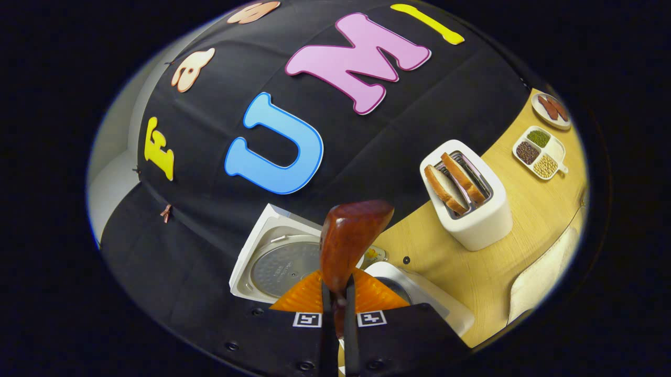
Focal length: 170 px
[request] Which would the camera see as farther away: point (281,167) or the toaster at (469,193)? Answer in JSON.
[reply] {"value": "point (281,167)"}
